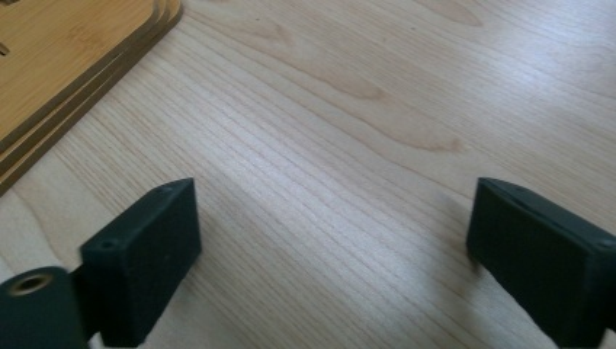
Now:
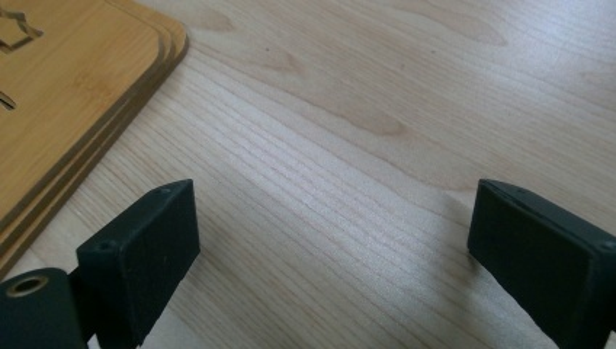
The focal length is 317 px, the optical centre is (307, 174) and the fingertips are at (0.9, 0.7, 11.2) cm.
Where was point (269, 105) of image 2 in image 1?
[256, 68]
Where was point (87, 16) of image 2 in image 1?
out of view
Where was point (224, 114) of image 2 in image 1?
[213, 74]
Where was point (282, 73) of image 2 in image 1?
[270, 40]
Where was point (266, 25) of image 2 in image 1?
out of view
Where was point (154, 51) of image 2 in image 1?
[149, 10]
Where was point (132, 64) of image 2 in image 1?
[127, 21]
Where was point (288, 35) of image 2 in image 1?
[278, 8]
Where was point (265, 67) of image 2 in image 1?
[254, 35]
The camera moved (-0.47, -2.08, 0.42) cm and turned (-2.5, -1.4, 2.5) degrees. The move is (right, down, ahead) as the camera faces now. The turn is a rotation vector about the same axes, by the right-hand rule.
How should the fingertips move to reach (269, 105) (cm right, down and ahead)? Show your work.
In image 1: (256, 68)
Lens distortion: small
With the camera's turn undone = (256, 68) rotated by (2.5, 1.4, -2.5) degrees = (258, 55)
Disparity in y = 55 - 105 = -50 px
Pixels from centre = 55 - 174 = -119 px
Depth = (focal length * move down - pixels from centre * move ahead) / disparity = (317 * (-2.08) - (-119) * 0.42) / (-50) = (-659.36 - (-49.98)) / (-50) = -609.38 / (-50) = 12.2 cm
Right of the camera = (x - centre x) * depth / focal length = (269 - 307) * 12.2 / 317 = -1.5 cm
Down from the camera = (y - centre y) * depth / focal length = (105 - 174) * 12.2 / 317 = -2.7 cm
From the fingertips = (right, down, depth) - fingertips = (-1.5, -2.7, 12.2) - (0.9, 0.7, 11.2) = (-2.4, -3.4, 1.0) cm
Between the fingers? no
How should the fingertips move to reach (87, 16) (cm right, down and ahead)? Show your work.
In image 1: out of view, so can't triangulate
Depth by eye: about 12.9 cm
Right of the camera = (x - centre x) * depth / focal length = (87 - 307) * 12.9 / 317 = -9.0 cm
Down from the camera = (y - centre y) * depth / focal length = (16 - 174) * 12.9 / 317 = -6.4 cm
From the fingertips = (right, down, depth) - fingertips = (-9.0, -6.4, 12.9) - (0.9, 0.7, 11.2) = (-9.9, -7.1, 1.7) cm
Between the fingers? no
